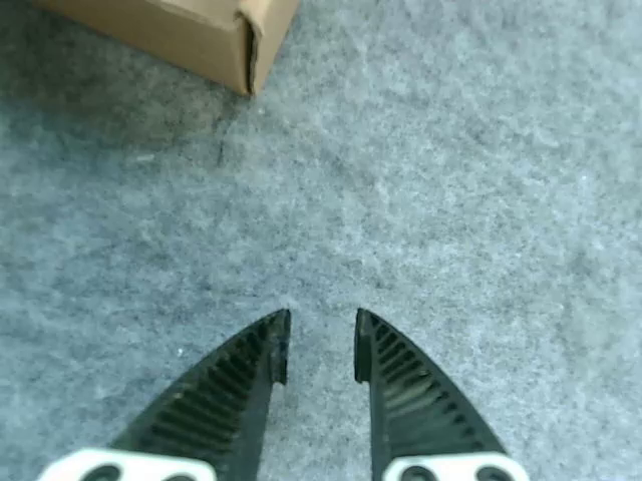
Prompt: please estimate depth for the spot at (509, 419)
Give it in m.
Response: 0.140 metres.

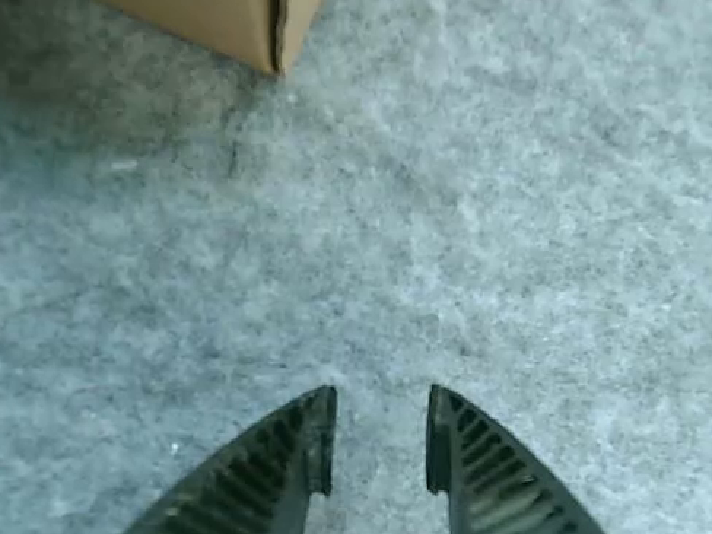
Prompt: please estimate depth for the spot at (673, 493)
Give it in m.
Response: 0.136 metres.

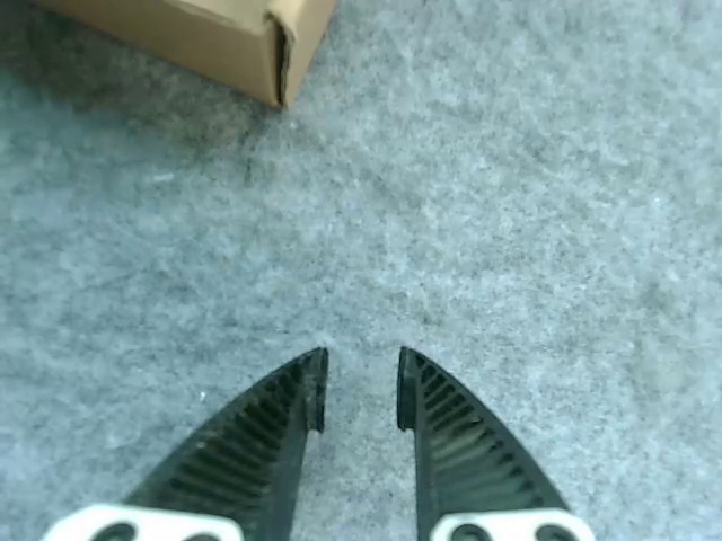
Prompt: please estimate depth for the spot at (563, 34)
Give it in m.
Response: 0.153 metres.

